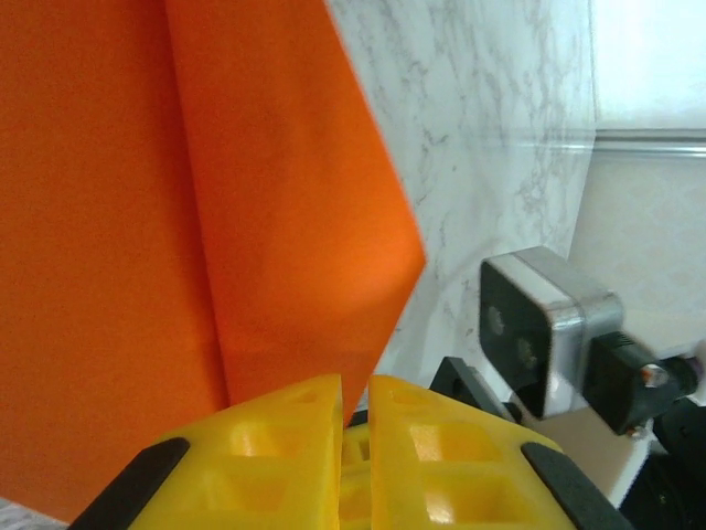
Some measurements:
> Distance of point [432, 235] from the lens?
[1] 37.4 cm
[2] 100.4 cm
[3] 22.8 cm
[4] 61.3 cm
3
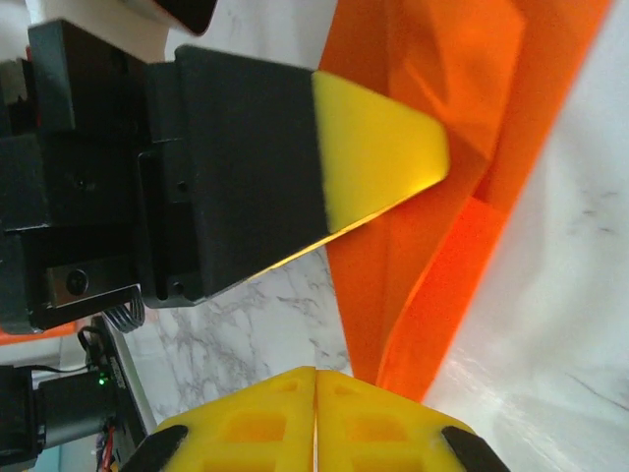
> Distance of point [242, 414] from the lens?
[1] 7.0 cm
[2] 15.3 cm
1
